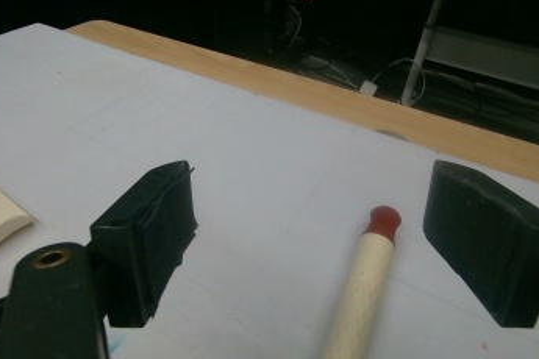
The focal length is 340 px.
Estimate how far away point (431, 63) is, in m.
1.574
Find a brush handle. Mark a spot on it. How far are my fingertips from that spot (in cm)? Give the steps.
Where the fingertips would meet: at (309, 191), depth ≈ 11.2 cm
Brush handle: at (347, 341), depth ≈ 17.6 cm
Forward = object depth − fingertip depth = 17.6 − 11.2 = 6.4 cm
Right of the fingertips ≈ 2.5 cm
Down from the fingertips ≈ 8.2 cm
Total distance = √(forward² + right² + down²) = √(6.4² + 2.5² + 8.2²) = 10.7 cm
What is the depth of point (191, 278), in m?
0.217
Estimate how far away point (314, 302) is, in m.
0.209
